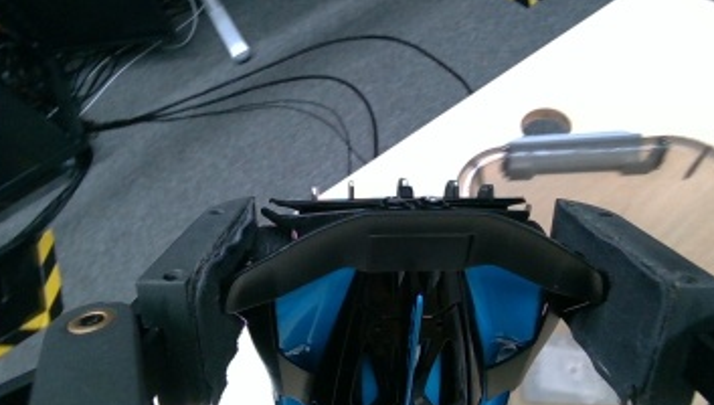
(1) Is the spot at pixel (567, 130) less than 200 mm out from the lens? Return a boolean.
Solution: false
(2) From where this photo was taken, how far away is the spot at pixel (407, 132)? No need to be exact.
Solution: Around 129 cm.
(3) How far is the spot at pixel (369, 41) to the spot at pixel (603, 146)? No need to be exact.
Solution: It's about 138 cm.
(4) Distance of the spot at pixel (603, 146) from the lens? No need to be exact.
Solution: It's roughly 28 cm from the lens.
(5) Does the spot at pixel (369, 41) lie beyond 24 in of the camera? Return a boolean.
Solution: true
